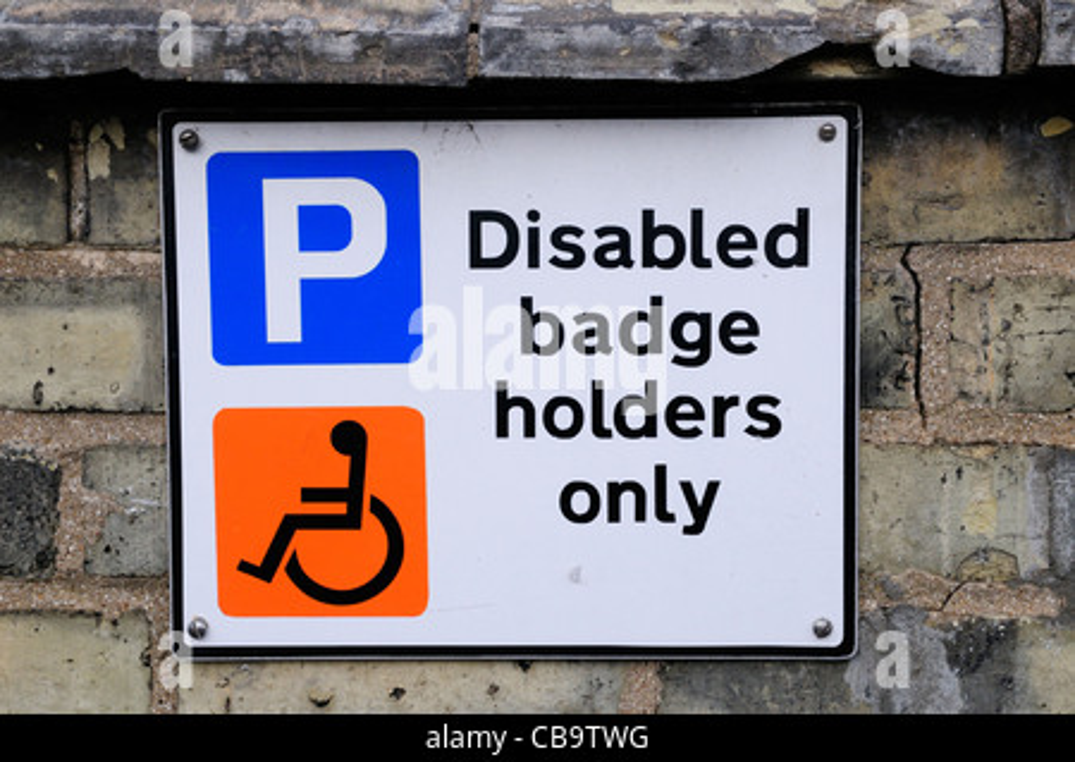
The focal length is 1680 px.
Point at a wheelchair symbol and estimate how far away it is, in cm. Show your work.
Position in the image: (335, 521)
Edge pixels: (309, 595), (364, 428)
Size in pixels = sqrt((364 - 309)**2 + (595 - 428)**2) = 176 px
Actual size ~ 8.2 cm
Depth = focal length * actual size / size in pixels = 1680 * 8.2 / 176 = 78.3 cm
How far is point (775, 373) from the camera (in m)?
0.776
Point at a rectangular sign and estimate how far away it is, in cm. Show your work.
Position in the image: (514, 383)
Edge pixels: (170, 383), (854, 388)
Size in pixels = sqrt((854 - 170)**2 + (388 - 383)**2) = 684 px
Actual size ~ 31.8 cm
Depth = focal length * actual size / size in pixels = 1680 * 31.8 / 684 = 78.1 cm
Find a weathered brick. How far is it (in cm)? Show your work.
Position in the image: (404, 686)
Edge pixels: (180, 696), (619, 686)
Size in pixels = sqrt((619 - 180)**2 + (696 - 686)**2) = 439 px
Actual size ~ 21.1 cm
Depth = focal length * actual size / size in pixels = 1680 * 21.1 / 439 = 80.7 cm
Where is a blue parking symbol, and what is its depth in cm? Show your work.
Position in the image: (314, 256)
Edge pixels: (297, 154), (333, 364)
Size in pixels = sqrt((333 - 297)**2 + (364 - 154)**2) = 213 px
Actual size ~ 9.9 cm
Depth = focal length * actual size / size in pixels = 1680 * 9.9 / 213 = 78.1 cm
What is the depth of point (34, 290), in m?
0.793
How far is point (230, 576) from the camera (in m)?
0.795
